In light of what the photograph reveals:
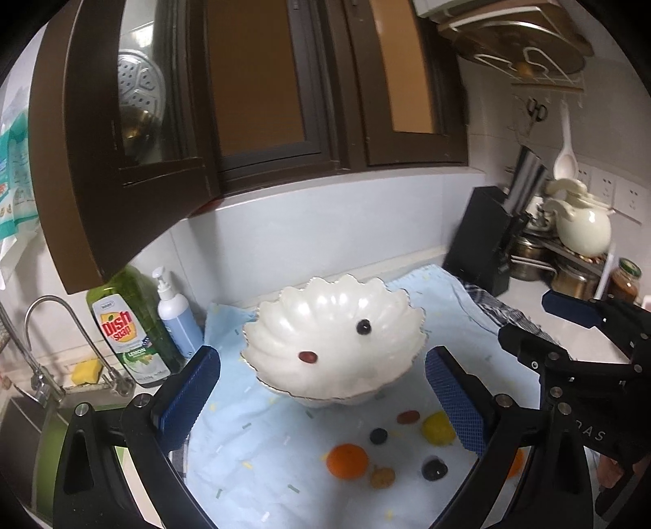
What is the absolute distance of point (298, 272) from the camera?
1.640 ft

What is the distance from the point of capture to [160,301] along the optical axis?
1.215 feet

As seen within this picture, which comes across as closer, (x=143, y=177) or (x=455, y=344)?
(x=143, y=177)

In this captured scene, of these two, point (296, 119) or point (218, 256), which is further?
point (296, 119)

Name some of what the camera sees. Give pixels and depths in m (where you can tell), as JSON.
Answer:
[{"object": "blueberry", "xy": [379, 436], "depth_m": 0.257}, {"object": "red date", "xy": [308, 357], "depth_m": 0.384}, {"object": "pump bottle", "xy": [177, 313], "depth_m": 0.369}, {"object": "light blue cloth", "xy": [252, 440], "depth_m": 0.273}, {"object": "sink tap", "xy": [49, 298]}, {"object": "white scalloped bowl", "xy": [285, 322], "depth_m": 0.458}]

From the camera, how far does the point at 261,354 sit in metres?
0.377

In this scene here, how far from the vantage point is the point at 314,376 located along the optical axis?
0.360 metres

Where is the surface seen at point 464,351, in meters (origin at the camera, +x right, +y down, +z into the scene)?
(0.238, 0.125, 0.357)

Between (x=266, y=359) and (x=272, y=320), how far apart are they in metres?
0.084

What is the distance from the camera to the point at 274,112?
1.574 feet

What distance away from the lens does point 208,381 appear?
0.093 meters

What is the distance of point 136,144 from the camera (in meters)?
0.262

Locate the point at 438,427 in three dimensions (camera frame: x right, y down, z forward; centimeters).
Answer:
(13.2, 17.2, 22.6)

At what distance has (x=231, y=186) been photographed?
488 mm

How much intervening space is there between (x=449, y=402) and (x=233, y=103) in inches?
24.39

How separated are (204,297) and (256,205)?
20.3 cm

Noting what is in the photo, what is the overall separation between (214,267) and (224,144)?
11.23 inches

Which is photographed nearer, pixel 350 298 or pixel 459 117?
pixel 350 298
